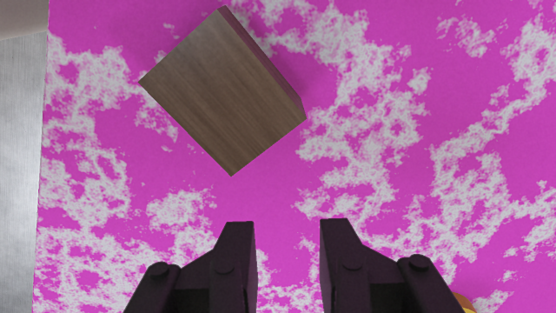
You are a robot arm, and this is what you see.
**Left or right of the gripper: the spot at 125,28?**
Left

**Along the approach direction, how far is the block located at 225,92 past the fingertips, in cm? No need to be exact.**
8 centimetres

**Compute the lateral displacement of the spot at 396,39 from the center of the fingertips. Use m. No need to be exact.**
Right by 0.06 metres

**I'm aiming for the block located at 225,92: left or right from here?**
Left

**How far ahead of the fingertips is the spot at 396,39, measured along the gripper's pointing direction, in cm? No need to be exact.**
12 centimetres

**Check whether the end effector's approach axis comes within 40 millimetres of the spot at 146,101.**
No

